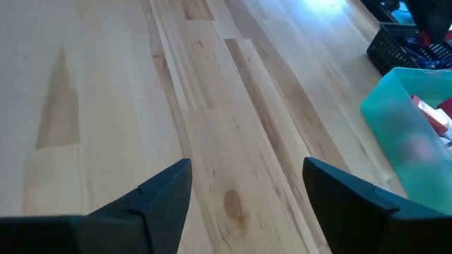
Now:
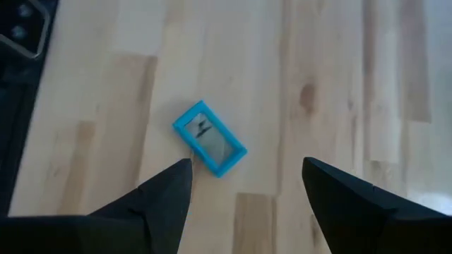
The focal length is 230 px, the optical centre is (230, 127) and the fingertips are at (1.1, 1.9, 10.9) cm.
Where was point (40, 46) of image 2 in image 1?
out of view
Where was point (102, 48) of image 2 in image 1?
out of view
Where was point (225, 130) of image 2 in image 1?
out of view
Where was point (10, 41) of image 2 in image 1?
out of view
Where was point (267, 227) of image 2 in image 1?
out of view
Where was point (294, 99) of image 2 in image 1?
[220, 214]
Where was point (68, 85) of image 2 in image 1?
out of view
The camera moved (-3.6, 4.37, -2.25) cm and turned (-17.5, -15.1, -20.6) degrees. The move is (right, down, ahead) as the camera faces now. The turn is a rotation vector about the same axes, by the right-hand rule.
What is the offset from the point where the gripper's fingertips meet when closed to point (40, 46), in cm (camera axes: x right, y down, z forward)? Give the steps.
Match in image 1: out of view, so can't triangulate
Depth ≈ 19.0 cm
Right of the camera ≈ -16.0 cm
Down from the camera ≈ -6.8 cm
From the fingertips = (right, down, depth) - fingertips = (-16.0, -6.8, 19.0) - (1.1, 1.9, 10.9) = (-17.1, -8.7, 8.1) cm
Between the fingers? no
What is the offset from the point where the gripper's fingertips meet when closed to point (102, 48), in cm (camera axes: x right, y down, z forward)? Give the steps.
Match in image 1: out of view, so can't triangulate
Depth ≈ 21.2 cm
Right of the camera ≈ -12.0 cm
Down from the camera ≈ -7.4 cm
From the fingertips = (right, down, depth) - fingertips = (-12.0, -7.4, 21.2) - (1.1, 1.9, 10.9) = (-13.1, -9.3, 10.3) cm
Between the fingers? no
